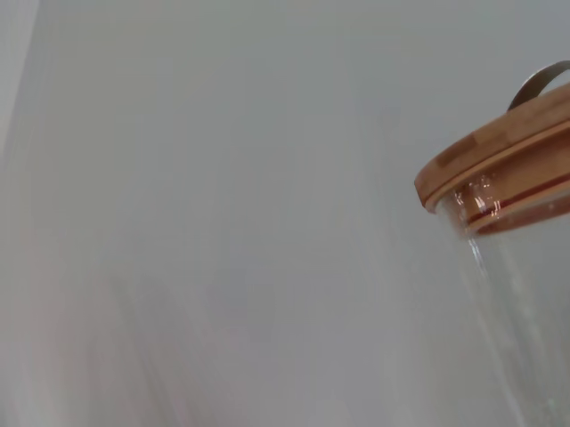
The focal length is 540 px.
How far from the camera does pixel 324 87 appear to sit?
0.497m

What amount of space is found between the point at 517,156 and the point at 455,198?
0.038 meters

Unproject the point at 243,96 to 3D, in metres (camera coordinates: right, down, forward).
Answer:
(-0.052, -0.130, 0.590)

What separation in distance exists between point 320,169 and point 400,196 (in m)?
0.098

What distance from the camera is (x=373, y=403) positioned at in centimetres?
51.1

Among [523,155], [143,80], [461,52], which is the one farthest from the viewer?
[143,80]

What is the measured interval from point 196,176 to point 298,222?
0.576 feet

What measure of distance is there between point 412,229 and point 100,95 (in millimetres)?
555

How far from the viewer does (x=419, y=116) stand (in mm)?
431

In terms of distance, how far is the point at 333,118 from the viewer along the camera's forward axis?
506 mm

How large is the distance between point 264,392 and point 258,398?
0.047 ft

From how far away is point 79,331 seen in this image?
92.6 cm

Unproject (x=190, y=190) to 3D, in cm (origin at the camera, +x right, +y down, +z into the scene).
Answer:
(-12.8, -3.0, 68.3)

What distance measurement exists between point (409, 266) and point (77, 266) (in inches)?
25.32

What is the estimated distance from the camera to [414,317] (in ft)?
1.536

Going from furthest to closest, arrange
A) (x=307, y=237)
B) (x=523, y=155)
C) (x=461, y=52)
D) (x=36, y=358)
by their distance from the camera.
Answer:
(x=36, y=358)
(x=307, y=237)
(x=461, y=52)
(x=523, y=155)

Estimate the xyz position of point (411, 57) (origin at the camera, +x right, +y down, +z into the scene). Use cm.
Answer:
(9.4, -12.3, 42.5)

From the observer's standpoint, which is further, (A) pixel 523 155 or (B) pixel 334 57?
(B) pixel 334 57

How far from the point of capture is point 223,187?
0.639 m

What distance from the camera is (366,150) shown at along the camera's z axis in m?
0.486

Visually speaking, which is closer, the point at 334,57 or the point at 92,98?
the point at 334,57

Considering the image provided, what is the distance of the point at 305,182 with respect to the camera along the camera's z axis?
1.804 feet

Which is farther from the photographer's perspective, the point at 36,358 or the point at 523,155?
the point at 36,358
